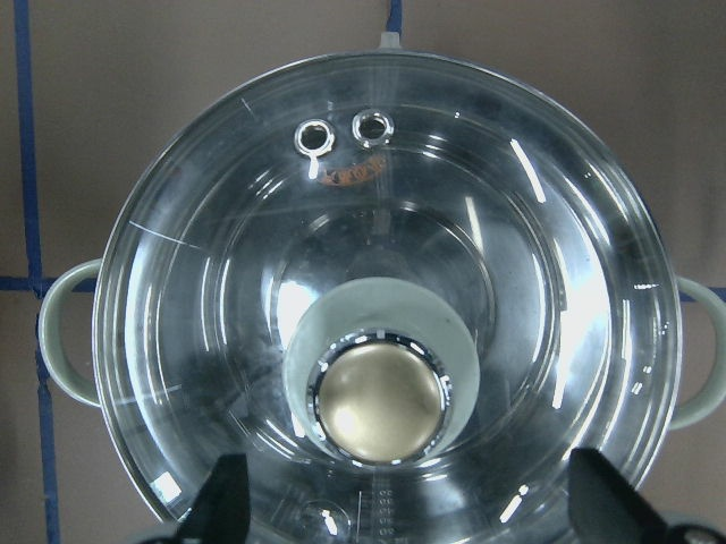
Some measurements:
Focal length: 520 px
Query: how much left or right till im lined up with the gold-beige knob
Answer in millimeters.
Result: My estimate is 8 mm to the left.
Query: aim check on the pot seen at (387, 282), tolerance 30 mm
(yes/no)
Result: no
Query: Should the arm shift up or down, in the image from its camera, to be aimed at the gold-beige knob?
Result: Looks like up.
